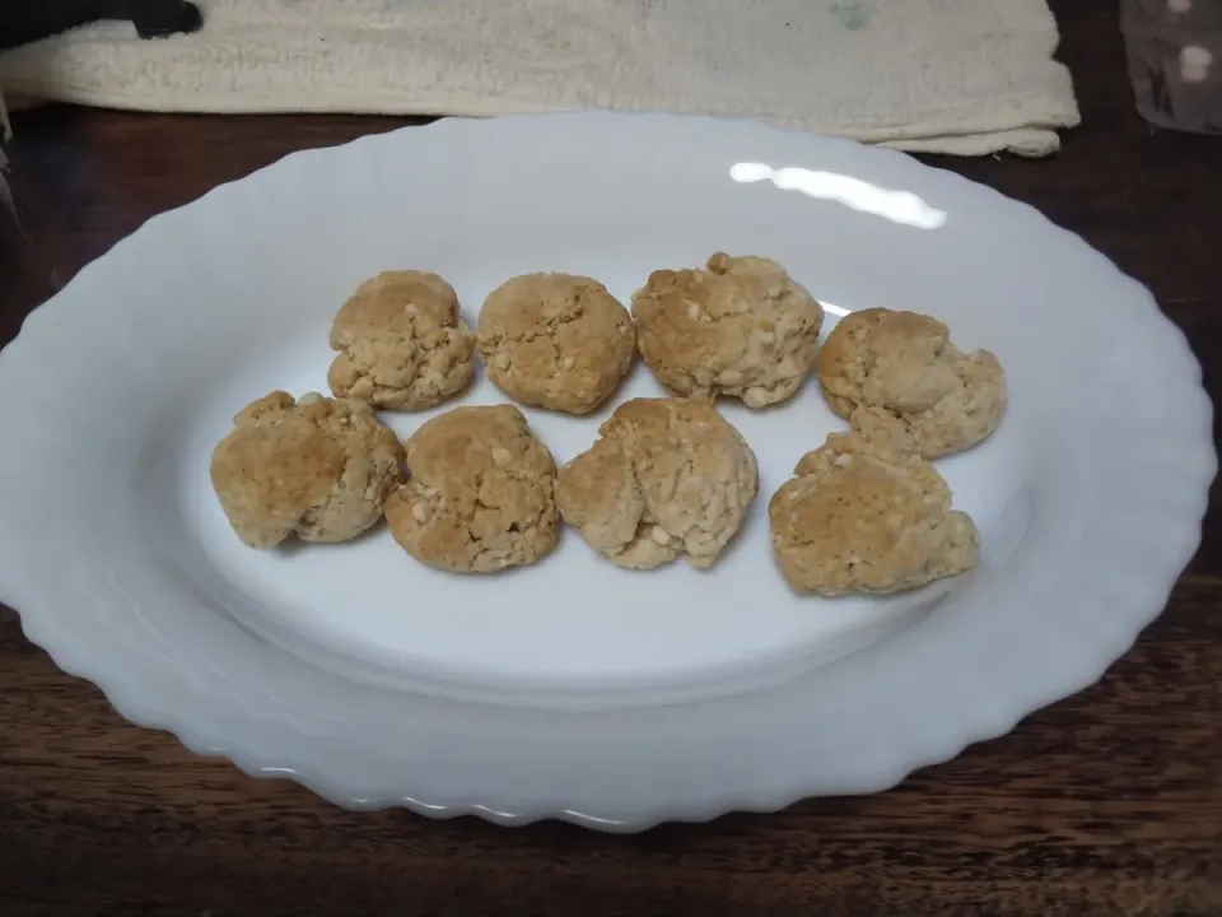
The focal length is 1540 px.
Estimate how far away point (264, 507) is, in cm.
40.5
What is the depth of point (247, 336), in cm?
46.3
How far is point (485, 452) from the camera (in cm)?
41.3
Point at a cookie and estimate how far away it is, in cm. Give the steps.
Pixel: (867, 520)
Endpoints: (768, 512), (974, 525)
Span in pixels = sqrt((974 - 768)^2 + (525 - 512)^2) = 206 px
Actual span: about 5.3 cm
Distance = focal length * actual span / span in pixels = 1540 * 5.3 / 206 = 39.6 cm
